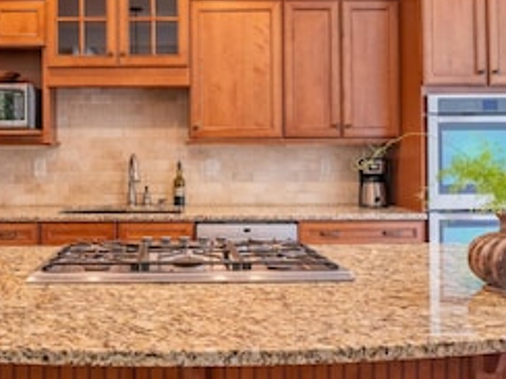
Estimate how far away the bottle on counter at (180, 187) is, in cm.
396.5
